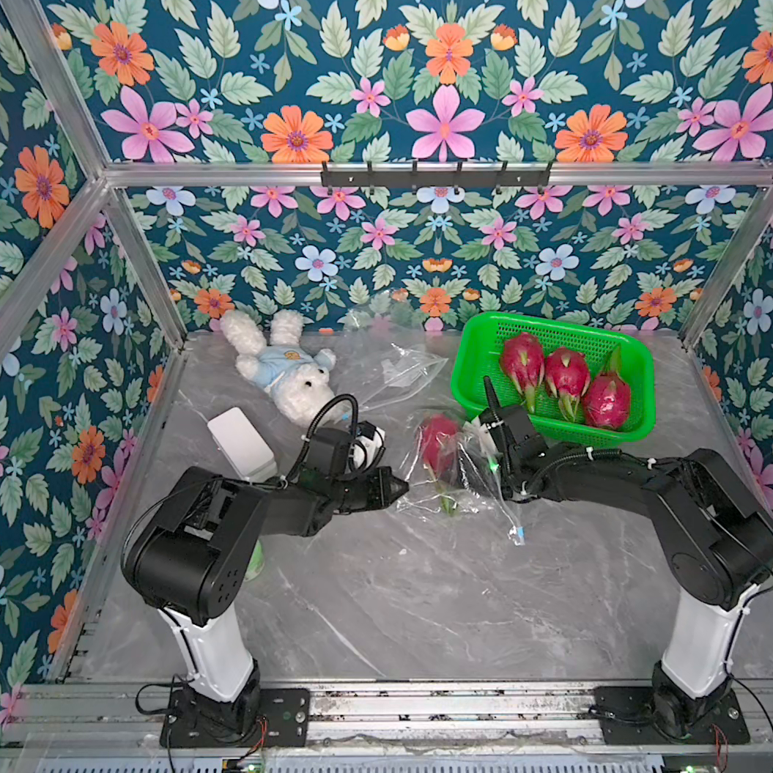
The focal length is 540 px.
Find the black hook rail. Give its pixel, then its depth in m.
(369, 177), 0.927 m
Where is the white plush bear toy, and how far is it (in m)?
(278, 360), 1.054 m
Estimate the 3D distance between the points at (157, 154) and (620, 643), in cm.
110.1
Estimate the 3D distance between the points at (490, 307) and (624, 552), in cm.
57.5
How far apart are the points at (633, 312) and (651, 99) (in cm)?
47.5
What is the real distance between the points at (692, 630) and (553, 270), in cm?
74.8
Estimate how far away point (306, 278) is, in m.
1.138
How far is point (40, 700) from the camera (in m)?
0.779
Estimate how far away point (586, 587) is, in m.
0.873
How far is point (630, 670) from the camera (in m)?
0.792
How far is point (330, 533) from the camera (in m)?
0.930
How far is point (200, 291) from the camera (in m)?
1.164
